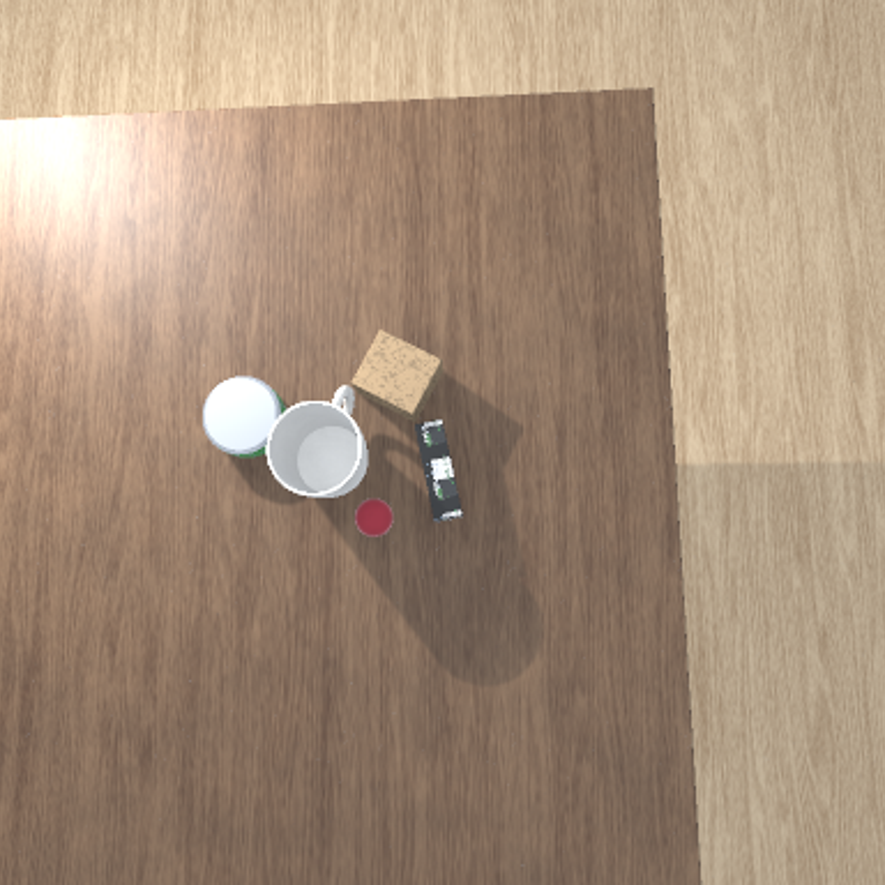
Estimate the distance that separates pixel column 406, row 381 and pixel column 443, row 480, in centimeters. 11 centimeters
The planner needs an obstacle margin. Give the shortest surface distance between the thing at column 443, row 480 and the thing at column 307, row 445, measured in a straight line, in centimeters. 5 centimeters
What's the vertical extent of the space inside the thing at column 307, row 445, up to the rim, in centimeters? 9 centimeters
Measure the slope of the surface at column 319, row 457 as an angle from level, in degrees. 0 degrees
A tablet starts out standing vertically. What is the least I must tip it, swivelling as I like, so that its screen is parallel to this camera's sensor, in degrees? 81 degrees
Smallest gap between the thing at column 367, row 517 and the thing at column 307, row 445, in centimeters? 2 centimeters
